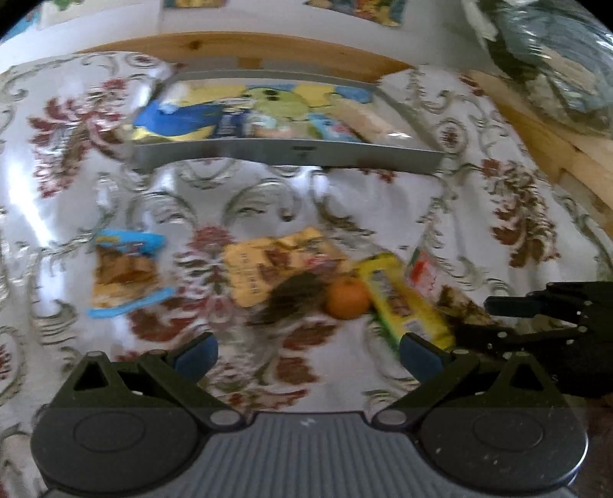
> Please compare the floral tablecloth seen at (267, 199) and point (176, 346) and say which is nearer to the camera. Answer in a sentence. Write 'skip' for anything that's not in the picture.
I'd say point (176, 346).
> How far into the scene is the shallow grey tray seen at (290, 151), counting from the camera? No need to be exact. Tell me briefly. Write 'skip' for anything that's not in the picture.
26 cm or so.
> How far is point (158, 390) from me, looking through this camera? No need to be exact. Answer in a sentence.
Its depth is about 7 cm.
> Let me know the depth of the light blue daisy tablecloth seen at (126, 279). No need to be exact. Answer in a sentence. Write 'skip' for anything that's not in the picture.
skip
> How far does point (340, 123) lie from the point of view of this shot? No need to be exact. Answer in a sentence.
I'd estimate 33 cm.
